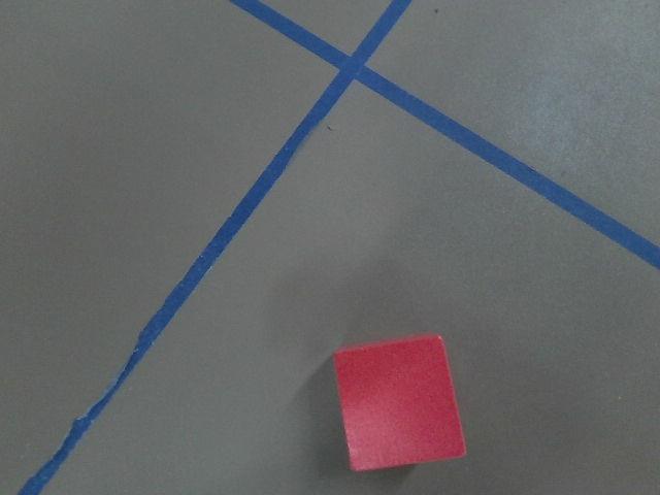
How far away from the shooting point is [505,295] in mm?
258

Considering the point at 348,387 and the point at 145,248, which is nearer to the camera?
the point at 348,387

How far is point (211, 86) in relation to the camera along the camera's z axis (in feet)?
0.959

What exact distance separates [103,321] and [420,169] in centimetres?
20.3

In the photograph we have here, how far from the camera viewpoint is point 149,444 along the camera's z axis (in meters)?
0.263

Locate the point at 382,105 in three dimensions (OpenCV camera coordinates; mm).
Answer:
(31, -83, 280)

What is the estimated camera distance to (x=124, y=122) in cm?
29.4

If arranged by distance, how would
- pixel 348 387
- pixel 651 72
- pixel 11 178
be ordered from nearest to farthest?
1. pixel 348 387
2. pixel 651 72
3. pixel 11 178

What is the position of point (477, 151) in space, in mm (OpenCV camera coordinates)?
(84, -54, 271)

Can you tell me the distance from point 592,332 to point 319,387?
14.8 centimetres

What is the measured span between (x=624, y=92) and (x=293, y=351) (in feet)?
0.775

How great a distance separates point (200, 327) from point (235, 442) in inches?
2.60

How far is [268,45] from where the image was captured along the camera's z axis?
0.293 m

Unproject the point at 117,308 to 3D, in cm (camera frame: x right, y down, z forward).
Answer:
(-12.4, 3.7, 27.7)

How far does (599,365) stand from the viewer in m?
0.248

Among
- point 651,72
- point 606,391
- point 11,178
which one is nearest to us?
point 606,391

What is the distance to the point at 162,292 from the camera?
0.276 m

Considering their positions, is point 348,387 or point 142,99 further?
point 142,99

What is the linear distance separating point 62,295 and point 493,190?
258 millimetres

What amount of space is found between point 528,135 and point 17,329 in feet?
1.045

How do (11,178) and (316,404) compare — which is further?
(11,178)

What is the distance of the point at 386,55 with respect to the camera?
0.285 meters

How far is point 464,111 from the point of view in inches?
10.82
